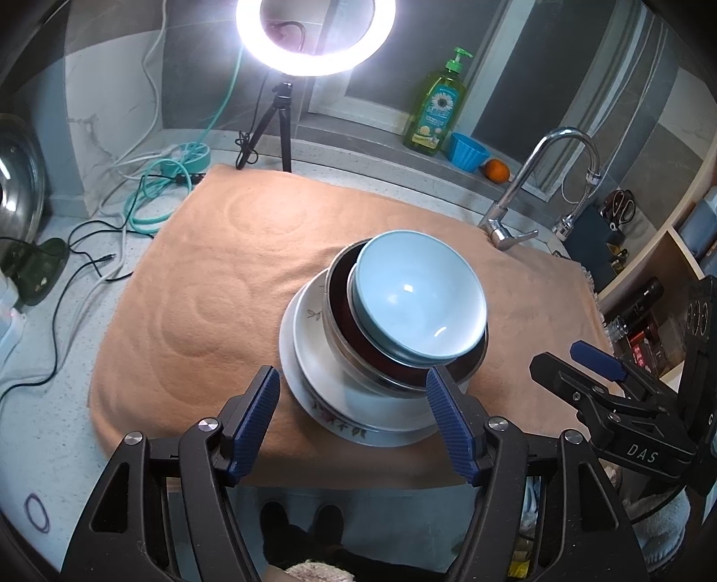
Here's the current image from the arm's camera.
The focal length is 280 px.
How much distance separates the camera from point (336,247)?

~36.1 centimetres

How much distance separates the camera from point (244,429)?

~7.6 centimetres

How much distance separates the camera from point (471,129)?

~58.5 centimetres

How much distance separates the camera from point (548,302)?

~44.6 centimetres

How much distance separates the camera from point (376,209)?

~45.1 centimetres

How much distance separates the camera from point (464,313)?

~20.3 centimetres

Check: point (239,248) nearer than 13 centimetres to camera? Write 1 for yes and 0 for no.

0

